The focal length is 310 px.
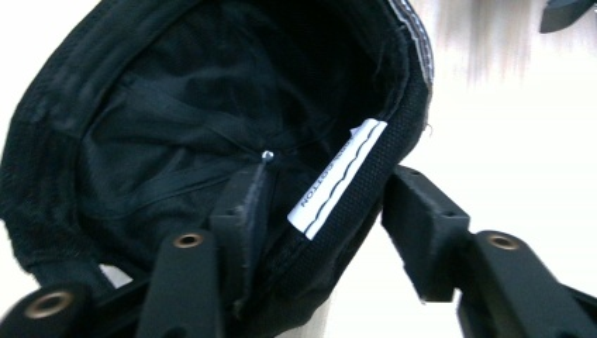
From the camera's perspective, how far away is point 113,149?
0.186m

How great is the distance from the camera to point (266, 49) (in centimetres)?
19.2

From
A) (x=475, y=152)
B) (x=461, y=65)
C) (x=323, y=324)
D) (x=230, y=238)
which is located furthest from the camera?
(x=461, y=65)

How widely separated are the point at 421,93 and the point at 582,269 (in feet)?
0.514

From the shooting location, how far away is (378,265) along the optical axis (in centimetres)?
16.6

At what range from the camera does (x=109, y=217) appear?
17.5 cm

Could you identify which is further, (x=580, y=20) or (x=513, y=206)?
(x=580, y=20)

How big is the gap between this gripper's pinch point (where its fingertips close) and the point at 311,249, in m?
0.040

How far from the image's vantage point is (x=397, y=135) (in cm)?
7.9

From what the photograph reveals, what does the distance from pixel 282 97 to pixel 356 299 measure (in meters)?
0.125

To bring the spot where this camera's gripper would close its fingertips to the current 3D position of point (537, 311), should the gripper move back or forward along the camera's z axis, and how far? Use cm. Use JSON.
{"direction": "back", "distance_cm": 6.6}

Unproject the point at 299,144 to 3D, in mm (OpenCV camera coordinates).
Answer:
(0, -15, 189)

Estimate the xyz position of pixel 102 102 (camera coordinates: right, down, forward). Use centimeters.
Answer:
(-12.2, -4.2, 18.9)

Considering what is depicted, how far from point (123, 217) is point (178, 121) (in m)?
0.064

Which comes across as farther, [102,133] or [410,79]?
[102,133]

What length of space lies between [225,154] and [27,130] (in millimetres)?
107

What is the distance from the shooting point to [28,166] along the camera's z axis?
16.1 cm

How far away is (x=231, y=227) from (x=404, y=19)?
0.072m

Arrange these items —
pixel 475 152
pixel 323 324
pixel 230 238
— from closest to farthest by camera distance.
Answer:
1. pixel 230 238
2. pixel 323 324
3. pixel 475 152

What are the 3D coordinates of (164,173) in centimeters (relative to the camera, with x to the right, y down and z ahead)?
(-8.2, 0.3, 18.5)

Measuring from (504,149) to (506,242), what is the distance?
0.478 ft

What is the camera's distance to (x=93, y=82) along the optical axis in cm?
18.3

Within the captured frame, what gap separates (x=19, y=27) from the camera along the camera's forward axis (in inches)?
9.45

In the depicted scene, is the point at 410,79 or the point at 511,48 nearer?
the point at 410,79

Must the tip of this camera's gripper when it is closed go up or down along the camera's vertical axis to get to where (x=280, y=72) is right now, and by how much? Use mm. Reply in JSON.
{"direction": "up", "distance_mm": 68}

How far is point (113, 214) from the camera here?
6.92 inches

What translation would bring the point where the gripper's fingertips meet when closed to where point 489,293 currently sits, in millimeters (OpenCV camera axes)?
(25, 15, -58)
